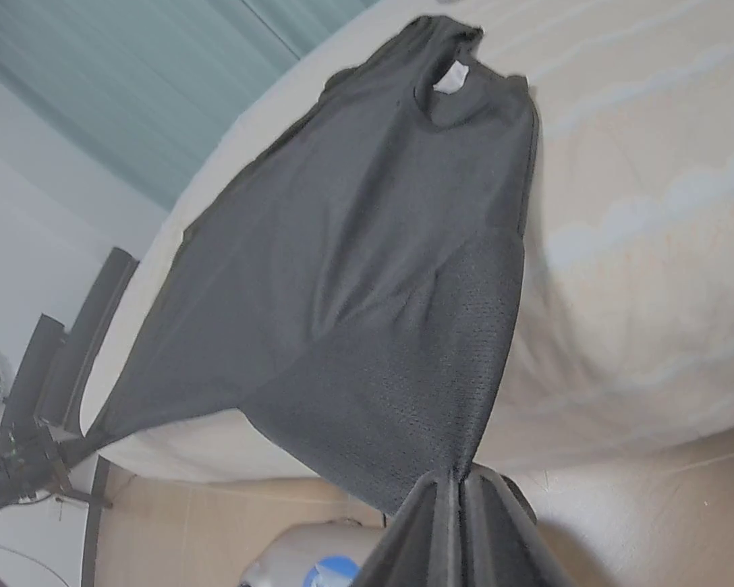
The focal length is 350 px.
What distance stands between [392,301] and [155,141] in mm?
2581

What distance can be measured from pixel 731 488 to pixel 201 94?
2.499m

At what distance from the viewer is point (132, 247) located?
7.732 ft

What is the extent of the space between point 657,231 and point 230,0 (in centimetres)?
201.7

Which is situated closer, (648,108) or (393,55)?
(648,108)

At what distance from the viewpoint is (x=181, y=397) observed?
310 mm

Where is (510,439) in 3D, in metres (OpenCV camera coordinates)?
(0.078, 0.084, 0.178)

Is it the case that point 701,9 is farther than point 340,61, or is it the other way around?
point 340,61

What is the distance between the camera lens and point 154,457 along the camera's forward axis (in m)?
0.539

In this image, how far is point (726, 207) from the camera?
8.3 cm

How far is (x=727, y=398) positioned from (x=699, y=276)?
96 mm

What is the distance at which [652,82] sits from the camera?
124 millimetres

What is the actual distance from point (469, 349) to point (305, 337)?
0.396 feet

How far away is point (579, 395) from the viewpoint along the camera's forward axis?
0.134m

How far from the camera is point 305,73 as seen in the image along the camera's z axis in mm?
908

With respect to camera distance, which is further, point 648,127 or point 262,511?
point 262,511

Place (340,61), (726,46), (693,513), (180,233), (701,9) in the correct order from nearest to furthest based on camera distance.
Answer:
1. (726,46)
2. (701,9)
3. (693,513)
4. (340,61)
5. (180,233)

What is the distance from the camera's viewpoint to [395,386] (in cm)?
13.6

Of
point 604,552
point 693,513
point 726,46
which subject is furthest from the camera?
point 604,552

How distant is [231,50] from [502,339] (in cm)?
207.4

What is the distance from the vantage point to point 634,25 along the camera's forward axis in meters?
0.152

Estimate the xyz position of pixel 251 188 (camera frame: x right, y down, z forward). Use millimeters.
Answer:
(-166, -144, 484)

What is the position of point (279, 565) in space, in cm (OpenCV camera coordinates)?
(-12.1, 32.3, 36.4)
